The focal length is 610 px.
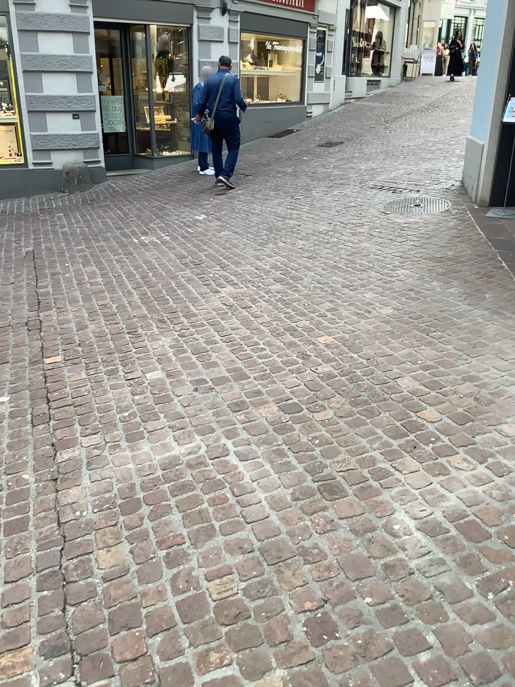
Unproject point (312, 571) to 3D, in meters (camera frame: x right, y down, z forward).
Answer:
(0.17, 0.72, 1.95)

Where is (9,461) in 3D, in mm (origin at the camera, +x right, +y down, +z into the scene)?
(-1095, 522, 2708)

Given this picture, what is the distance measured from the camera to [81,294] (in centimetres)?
487

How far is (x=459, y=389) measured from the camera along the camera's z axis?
118 inches

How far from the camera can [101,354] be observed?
373cm

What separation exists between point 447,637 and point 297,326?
2409 millimetres

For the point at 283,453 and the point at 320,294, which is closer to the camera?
the point at 283,453

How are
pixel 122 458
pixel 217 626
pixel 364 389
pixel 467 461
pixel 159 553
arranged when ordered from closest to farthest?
pixel 217 626 < pixel 159 553 < pixel 467 461 < pixel 122 458 < pixel 364 389

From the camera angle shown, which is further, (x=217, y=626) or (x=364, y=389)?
(x=364, y=389)

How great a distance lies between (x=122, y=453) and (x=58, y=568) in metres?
0.69

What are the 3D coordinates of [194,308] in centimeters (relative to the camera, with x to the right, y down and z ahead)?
(-45, -25, 435)

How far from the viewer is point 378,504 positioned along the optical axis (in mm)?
2229

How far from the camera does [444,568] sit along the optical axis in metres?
1.92

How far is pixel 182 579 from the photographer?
77.2 inches

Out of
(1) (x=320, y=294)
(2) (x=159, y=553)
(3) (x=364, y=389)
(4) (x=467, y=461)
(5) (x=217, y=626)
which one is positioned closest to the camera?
(5) (x=217, y=626)

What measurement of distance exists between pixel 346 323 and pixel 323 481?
1.67m

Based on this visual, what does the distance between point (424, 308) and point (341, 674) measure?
2.80 metres

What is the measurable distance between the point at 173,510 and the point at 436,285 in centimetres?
288

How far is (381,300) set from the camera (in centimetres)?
423

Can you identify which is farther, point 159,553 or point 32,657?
point 159,553

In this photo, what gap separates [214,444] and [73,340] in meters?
1.72

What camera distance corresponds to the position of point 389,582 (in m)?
1.88

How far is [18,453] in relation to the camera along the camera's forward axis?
9.10 feet
